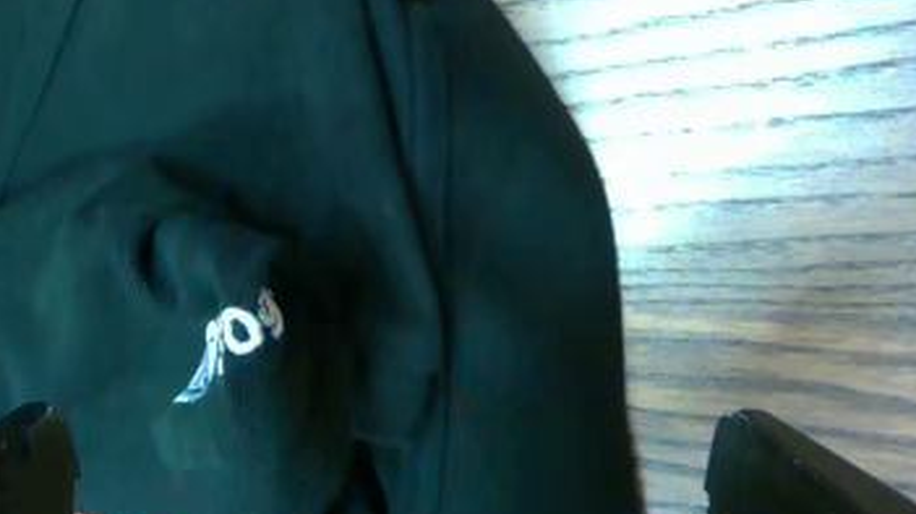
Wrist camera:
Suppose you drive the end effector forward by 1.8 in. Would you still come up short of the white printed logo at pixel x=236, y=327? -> yep
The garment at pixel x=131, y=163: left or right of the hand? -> left
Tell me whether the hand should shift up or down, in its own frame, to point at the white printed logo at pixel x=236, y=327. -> down
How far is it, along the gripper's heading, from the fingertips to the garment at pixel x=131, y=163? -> approximately 13.1 cm
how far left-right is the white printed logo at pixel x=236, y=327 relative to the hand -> 3.1 cm left
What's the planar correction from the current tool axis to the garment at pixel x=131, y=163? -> 6.9 cm left, 2.8 cm down
